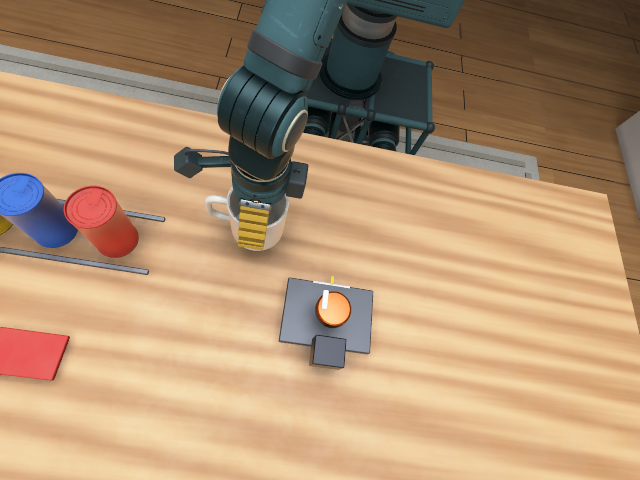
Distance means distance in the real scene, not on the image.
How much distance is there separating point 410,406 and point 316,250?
0.279 m

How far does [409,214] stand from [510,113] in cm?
162.0

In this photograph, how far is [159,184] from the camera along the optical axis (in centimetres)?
63.1

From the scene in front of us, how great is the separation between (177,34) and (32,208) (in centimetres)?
163.1

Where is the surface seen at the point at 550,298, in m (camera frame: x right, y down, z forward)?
(0.413, 0.105, 0.673)

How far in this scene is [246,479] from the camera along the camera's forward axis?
0.490m

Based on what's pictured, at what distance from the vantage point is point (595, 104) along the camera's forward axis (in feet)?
6.862

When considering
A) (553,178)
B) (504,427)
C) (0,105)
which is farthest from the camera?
(553,178)

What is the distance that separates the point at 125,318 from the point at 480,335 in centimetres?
55.4

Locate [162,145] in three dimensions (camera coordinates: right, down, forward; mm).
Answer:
(-277, -166, 660)

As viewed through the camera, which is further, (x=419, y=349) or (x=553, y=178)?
(x=553, y=178)

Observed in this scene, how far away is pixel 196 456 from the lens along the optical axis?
0.490 metres

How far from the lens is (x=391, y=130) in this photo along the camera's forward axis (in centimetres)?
117.7

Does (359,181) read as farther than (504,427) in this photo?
Yes

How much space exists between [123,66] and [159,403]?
1.639m

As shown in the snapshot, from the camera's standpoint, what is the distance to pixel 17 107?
64.1 centimetres

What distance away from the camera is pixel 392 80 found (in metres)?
1.203

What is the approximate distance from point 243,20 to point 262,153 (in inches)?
73.34

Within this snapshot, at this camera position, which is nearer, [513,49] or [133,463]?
[133,463]

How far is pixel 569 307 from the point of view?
672 millimetres

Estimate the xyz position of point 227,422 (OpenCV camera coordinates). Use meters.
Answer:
(-0.126, 0.248, 0.512)

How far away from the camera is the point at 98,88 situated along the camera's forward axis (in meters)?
1.560

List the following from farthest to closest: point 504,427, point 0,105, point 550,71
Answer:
1. point 550,71
2. point 0,105
3. point 504,427
